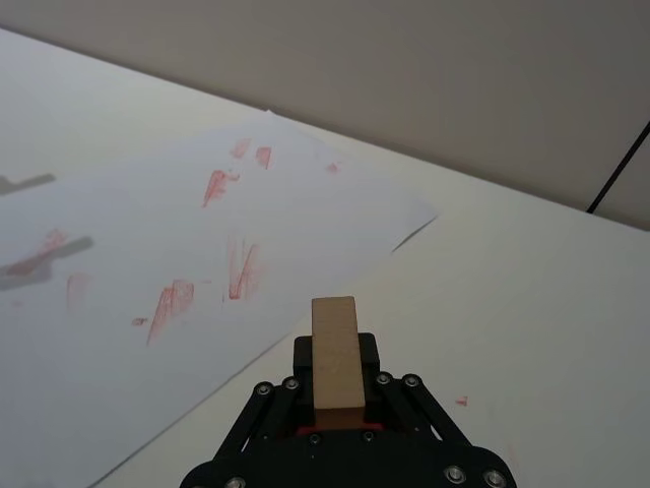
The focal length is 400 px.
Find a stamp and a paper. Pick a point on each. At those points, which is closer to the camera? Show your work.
Stamp: at (335, 349), depth ≈ 14.9 cm
Paper: at (345, 219), depth ≈ 30.5 cm
Depths: 14.9 < 30.5
Closer: stamp
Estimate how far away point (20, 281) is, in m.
0.234
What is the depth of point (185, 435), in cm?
18.3
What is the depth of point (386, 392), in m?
0.139
